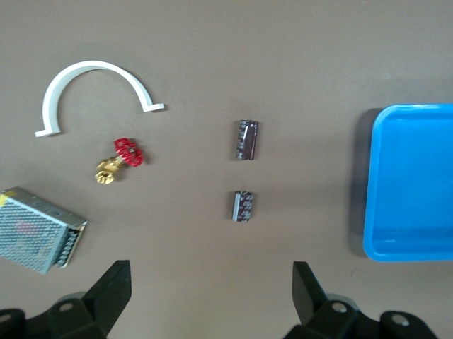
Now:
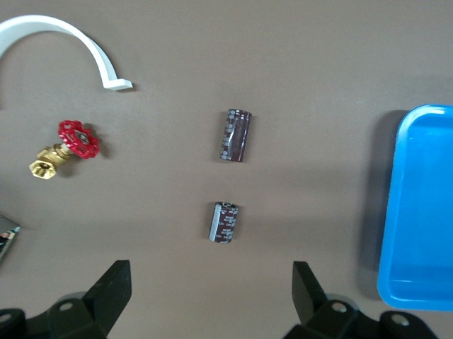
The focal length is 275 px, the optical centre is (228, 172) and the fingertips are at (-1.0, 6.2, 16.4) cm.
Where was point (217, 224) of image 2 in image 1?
[238, 208]
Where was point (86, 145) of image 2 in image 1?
[134, 156]
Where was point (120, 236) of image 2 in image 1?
[163, 223]
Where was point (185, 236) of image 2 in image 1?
[213, 219]
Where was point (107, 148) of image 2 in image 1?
[148, 156]
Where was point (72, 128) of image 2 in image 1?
[124, 145]
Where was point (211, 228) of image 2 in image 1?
[233, 212]
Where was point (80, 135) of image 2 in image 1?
[129, 149]
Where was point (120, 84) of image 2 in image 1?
[156, 108]
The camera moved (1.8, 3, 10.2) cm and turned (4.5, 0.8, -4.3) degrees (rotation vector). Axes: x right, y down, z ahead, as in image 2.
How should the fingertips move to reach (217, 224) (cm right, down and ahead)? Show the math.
In image 1: (238, 208)
Lens distortion: small
Corrected for the turn = (238, 208) rotated by (-4.5, -0.8, 4.3) degrees = (231, 231)
Disparity in x = 231 − 217 = 14 px
Pixels from centre = 231 − 228 = 3 px
Depth = (focal length × move right − pixels from centre × move ahead) / disparity = (275 × 1.8 − 3 × 10.2) / 14 = (495 − 30.6) / 14 = 464.4 / 14 = 33.2 cm
Right of the camera = (x − centre x) × depth / focal length = (217 − 228) × 33.2 / 275 = -1.3 cm
Down from the camera = (y − centre y) × depth / focal length = (224 − 172) × 33.2 / 275 = 6.3 cm
From the fingertips = (right, down, depth) − fingertips = (-1.3, 6.3, 33.2) − (-1.0, 6.2, 16.4) = (-0.3, 0.1, 16.8) cm
Between the fingers? no
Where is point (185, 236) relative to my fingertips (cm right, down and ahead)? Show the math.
In image 1: (213, 219)
Lens distortion: small
Corrected for the turn = (213, 219) rotated by (-4.5, -0.8, 4.3) degrees = (205, 240)
Disparity in x = 205 − 185 = 20 px
Pixels from centre = 205 − 228 = -23 px
Depth = (focal length × move right − pixels from centre × move ahead) / disparity = (275 × 1.8 − (-23) × 10.2) / 20 = (495 − (-234.6)) / 20 = 729.6 / 20 = 36.5 cm
Right of the camera = (x − centre x) × depth / focal length = (185 − 228) × 36.5 / 275 = -5.7 cm
Down from the camera = (y − centre y) × depth / focal length = (236 − 172) × 36.5 / 275 = 8.5 cm
From the fingertips = (right, down, depth) − fingertips = (-5.7, 8.5, 36.5) − (-1.0, 6.2, 16.4) = (-4.7, 2.3, 20.1) cm
Between the fingers? no
